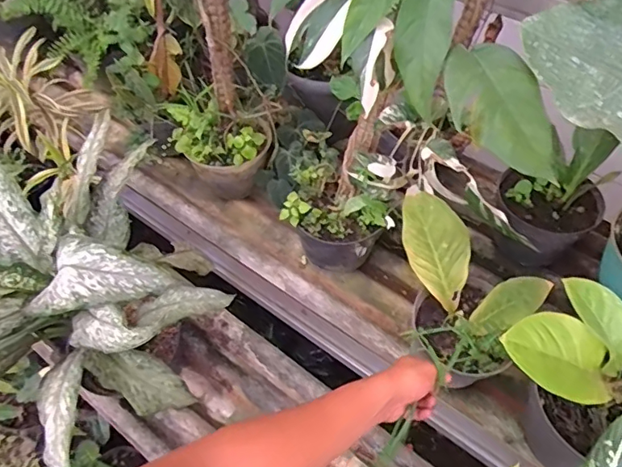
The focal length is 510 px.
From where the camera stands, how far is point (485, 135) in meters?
0.566

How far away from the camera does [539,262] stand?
948 mm

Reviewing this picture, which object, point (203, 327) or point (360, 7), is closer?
point (360, 7)

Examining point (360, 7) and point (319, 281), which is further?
point (319, 281)

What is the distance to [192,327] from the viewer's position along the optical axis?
123.2 cm

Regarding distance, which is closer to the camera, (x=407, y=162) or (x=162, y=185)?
(x=407, y=162)

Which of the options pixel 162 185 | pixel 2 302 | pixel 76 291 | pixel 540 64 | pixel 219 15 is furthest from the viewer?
pixel 162 185

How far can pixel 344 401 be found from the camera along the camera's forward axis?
0.567m

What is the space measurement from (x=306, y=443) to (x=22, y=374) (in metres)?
1.116

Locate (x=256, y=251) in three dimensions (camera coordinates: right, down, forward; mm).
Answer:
(-107, 36, 997)

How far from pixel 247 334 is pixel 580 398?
2.581 feet

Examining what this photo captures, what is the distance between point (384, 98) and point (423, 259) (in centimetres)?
24.4

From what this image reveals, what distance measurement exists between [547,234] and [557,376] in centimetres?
39.2

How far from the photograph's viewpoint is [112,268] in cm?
66.2

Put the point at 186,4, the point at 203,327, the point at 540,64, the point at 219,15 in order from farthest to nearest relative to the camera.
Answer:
1. the point at 203,327
2. the point at 186,4
3. the point at 219,15
4. the point at 540,64

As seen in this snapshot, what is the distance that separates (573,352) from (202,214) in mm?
743

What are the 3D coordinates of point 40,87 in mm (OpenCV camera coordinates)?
(-546, -293, 1035)

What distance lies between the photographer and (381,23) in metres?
0.601

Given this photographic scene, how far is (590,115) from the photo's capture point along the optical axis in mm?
560

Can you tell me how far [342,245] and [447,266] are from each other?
17.1cm

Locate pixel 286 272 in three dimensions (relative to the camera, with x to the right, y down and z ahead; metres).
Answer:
(-0.044, 0.072, 0.934)

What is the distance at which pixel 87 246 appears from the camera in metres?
0.667

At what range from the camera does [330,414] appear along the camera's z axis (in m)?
0.537
